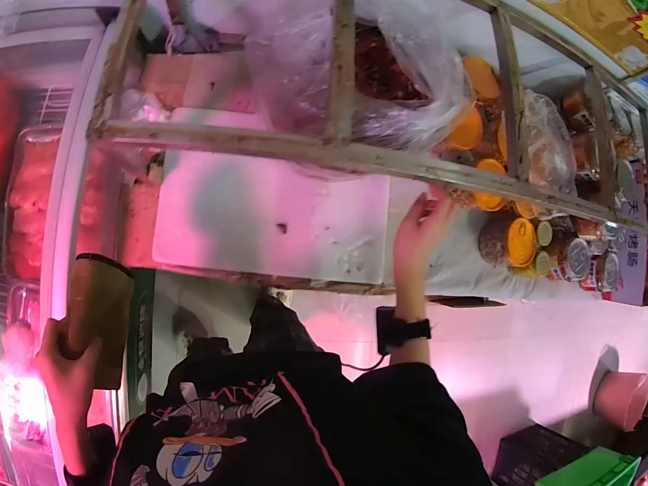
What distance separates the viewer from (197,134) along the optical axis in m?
0.34

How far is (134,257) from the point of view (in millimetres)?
552

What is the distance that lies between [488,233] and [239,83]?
0.59 metres

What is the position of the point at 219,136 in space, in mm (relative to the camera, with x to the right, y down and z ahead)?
(-109, -114, 345)

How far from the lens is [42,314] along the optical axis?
42.1cm

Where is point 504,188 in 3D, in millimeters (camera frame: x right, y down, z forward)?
(246, -72, 421)

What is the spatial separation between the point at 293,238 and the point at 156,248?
246 mm

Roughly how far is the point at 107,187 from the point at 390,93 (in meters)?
0.58

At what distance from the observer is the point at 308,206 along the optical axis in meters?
0.63

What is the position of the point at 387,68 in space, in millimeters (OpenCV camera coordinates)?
(111, -285, 515)

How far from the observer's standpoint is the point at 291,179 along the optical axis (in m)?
0.62

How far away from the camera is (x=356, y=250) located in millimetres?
647

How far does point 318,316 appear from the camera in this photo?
1.34m

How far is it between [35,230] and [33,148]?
211 mm

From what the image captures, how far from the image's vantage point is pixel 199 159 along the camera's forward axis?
0.58m

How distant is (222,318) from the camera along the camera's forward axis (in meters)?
1.25

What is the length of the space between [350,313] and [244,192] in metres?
0.76

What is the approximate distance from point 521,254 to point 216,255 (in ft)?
1.95
